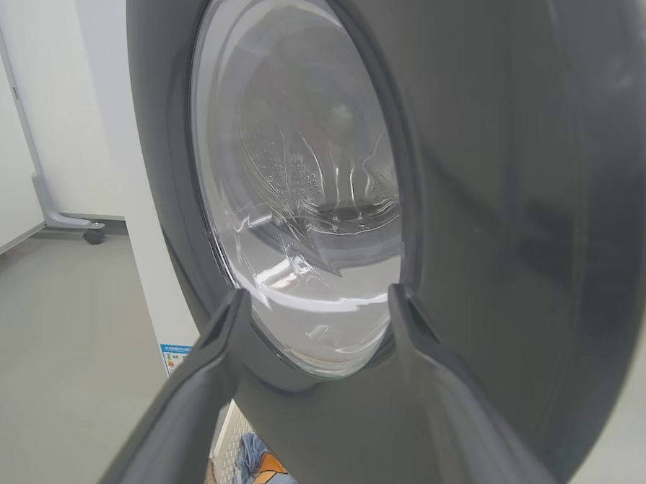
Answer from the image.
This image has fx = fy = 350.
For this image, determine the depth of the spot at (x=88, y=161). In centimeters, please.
103.7 cm
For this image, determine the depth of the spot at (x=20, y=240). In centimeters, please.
101.6 cm
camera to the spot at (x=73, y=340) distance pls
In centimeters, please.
76.1 cm
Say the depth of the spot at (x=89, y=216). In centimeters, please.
112.1 cm
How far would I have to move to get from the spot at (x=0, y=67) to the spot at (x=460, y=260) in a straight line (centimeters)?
128.1 cm
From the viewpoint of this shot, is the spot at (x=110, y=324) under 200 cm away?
Yes
